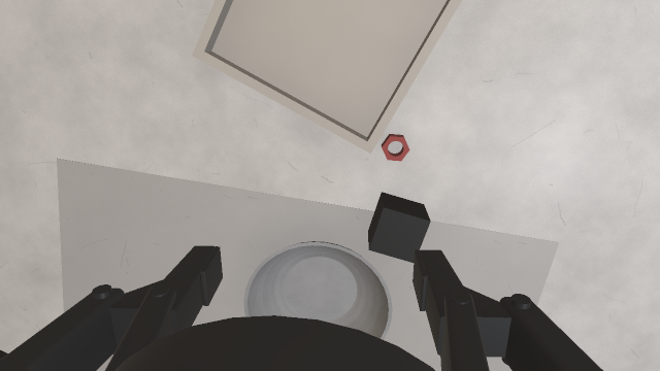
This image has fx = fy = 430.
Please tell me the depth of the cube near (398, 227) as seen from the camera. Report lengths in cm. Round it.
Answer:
33cm.
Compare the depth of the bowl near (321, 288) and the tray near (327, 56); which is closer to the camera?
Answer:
The tray.
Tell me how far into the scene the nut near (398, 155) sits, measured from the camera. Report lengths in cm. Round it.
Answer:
34cm.
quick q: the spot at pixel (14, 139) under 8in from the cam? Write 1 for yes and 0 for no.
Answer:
0
